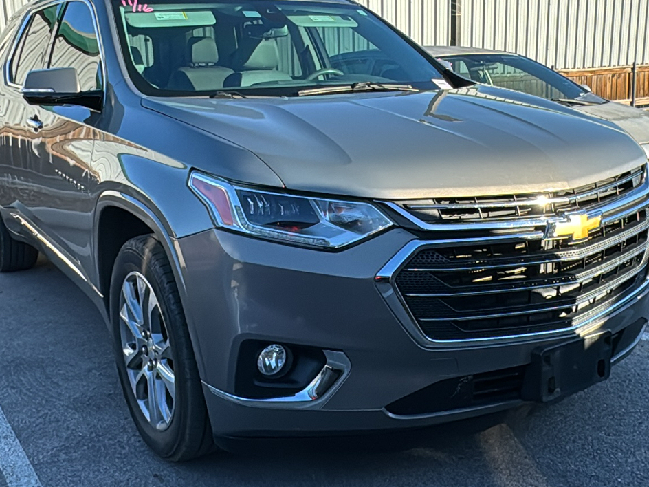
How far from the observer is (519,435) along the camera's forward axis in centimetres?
323

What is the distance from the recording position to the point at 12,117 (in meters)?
4.73

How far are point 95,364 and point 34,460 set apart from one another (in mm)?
977

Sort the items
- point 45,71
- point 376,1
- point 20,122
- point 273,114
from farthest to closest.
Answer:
point 376,1
point 20,122
point 45,71
point 273,114

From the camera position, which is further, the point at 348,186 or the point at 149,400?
the point at 149,400

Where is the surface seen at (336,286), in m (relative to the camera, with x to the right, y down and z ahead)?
(0.04, 0.13, 2.36)

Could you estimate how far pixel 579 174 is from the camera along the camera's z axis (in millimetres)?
2688

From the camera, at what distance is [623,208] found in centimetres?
287

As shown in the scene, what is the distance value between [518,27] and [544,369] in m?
14.5

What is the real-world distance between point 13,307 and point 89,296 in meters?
1.59

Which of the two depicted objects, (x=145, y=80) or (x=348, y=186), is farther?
(x=145, y=80)

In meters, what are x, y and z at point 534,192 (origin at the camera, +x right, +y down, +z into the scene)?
(0.69, -0.17, 2.54)

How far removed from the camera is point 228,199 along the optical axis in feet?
8.18

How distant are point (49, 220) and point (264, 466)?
6.49 ft

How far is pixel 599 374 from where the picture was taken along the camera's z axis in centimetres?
278

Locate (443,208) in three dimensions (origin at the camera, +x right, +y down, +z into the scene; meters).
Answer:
(0.37, -0.11, 2.44)

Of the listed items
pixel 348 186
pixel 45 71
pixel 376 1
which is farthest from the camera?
pixel 376 1

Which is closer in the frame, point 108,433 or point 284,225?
point 284,225

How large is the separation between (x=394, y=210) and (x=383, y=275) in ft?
0.68

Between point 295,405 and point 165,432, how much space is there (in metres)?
0.72

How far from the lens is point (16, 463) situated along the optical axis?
10.3 feet

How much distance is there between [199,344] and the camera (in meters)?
2.62

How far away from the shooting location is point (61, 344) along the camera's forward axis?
4431 millimetres
